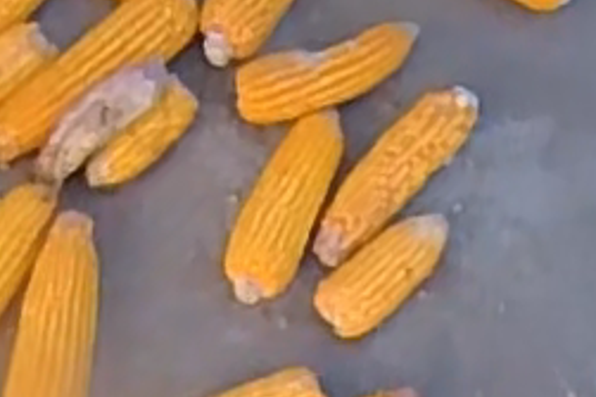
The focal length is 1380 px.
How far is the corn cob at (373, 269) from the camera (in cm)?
115.9
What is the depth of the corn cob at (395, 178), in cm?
118.2
